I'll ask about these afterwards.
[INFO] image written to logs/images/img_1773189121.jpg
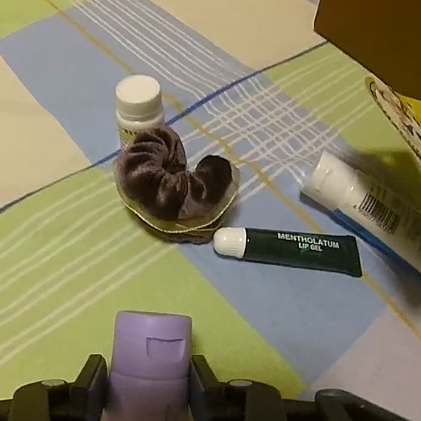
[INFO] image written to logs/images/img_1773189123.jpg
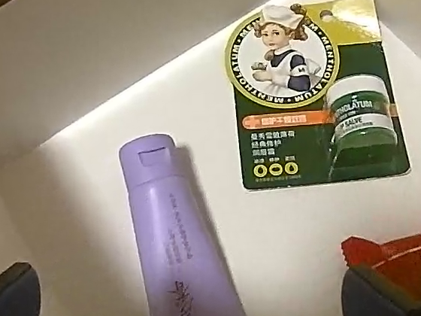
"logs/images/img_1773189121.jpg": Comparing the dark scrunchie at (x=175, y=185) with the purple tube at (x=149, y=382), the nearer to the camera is the purple tube.
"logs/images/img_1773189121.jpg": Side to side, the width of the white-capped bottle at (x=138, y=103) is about 2.6cm.
